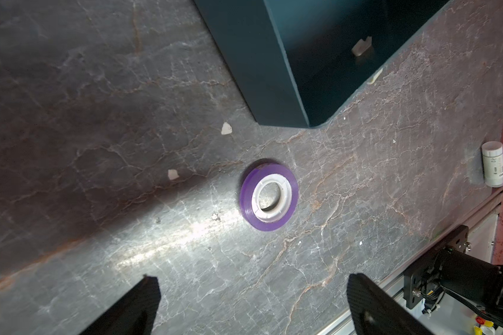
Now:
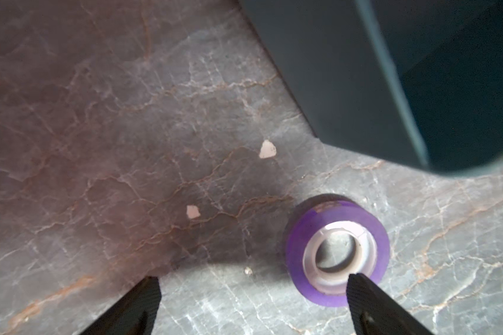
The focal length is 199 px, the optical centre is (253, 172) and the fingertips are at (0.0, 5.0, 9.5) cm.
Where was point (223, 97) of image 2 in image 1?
[196, 90]
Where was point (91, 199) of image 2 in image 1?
[79, 167]
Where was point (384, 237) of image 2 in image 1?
[295, 183]
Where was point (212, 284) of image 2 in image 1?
[188, 231]
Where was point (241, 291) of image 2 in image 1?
[209, 233]
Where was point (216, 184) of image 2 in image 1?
[191, 153]
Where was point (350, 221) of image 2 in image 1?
[277, 173]
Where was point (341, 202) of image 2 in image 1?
[271, 163]
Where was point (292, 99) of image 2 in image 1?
[241, 95]
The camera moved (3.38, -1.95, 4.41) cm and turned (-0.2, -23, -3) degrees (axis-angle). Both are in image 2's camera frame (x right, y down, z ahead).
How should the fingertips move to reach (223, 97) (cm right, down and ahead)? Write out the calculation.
In image 1: (196, 90)
Lens distortion: small
Without the rotation = (196, 90) rotated by (0.2, 23, 3) degrees = (282, 91)
Parallax in x = 282 − 223 = 59 px
Pixels from centre = 282 − 253 = 29 px
Depth = (focal length × move right − pixels from centre × move ahead) / parallax = (199 × 3.38 − 29 × 4.41) / 59 = (672.62 − 127.89) / 59 = 544.73 / 59 = 9.2 cm
Right of the camera ≈ -1.4 cm
Down from the camera ≈ -3.2 cm
Offset = (right, down, depth) − fingertips = (-1.4, -3.2, 9.2) − (0.0, 5.0, 9.5) = (-1.4, -8.2, -0.3) cm
Between the fingers? no
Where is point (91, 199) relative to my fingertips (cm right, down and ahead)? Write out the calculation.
In image 1: (79, 167)
Lens distortion: small
Without the rotation = (79, 167) rotated by (0.2, 23, 3) degrees = (188, 162)
Parallax in x = 188 − 91 = 97 px
Pixels from centre = 188 − 253 = -65 px
Depth = (focal length × move right − pixels from centre × move ahead) / parallax = (199 × 3.38 − (-65) × 4.41) / 97 = (672.62 − (-286.65)) / 97 = 959.27 / 97 = 9.9 cm
Right of the camera = (x − centre x) × depth / focal length = (91 − 253) × 9.9 / 199 = -8.1 cm
Down from the camera = (y − centre y) × depth / focal length = (199 − 172) × 9.9 / 199 = 1.3 cm
Offset = (right, down, depth) − fingertips = (-8.1, 1.3, 9.9) − (0.0, 5.0, 9.5) = (-8.1, -3.7, 0.4) cm
Between the fingers? no
